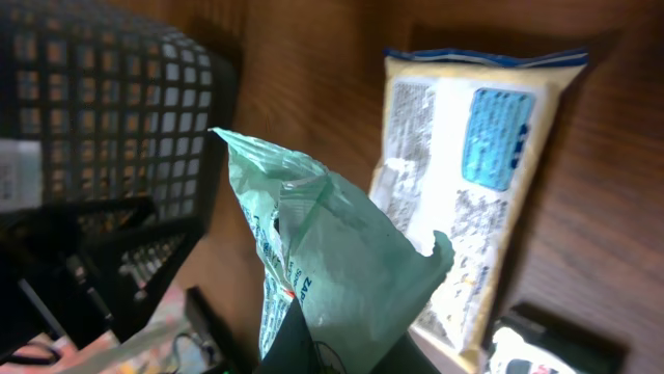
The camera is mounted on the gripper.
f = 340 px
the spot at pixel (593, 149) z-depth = 20 centimeters
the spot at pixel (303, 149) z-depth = 39 centimeters
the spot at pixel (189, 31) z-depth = 59 centimeters
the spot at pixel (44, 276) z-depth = 19 centimeters
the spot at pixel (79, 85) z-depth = 35 centimeters
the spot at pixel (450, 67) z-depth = 23 centimeters
